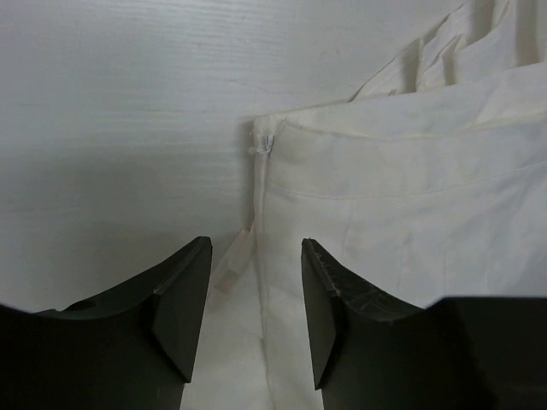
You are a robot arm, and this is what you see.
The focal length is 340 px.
Tell me how far into the scene the clothing at (393, 196) sits, measured from the camera. Answer in mm. No need to be exact. Reply in plain English.
Depth: 195 mm.
Depth estimate for the surface at (61, 31), please. Answer in mm. No need to be exact. Reply in plain English.
Close to 132 mm.
Is the surface at (387, 204) less than 300 mm out from the lens? Reply YES or NO.
YES
please estimate depth for the surface at (52, 83)
Answer in mm. No need to be exact. Reply in plain English.
It's about 137 mm away.
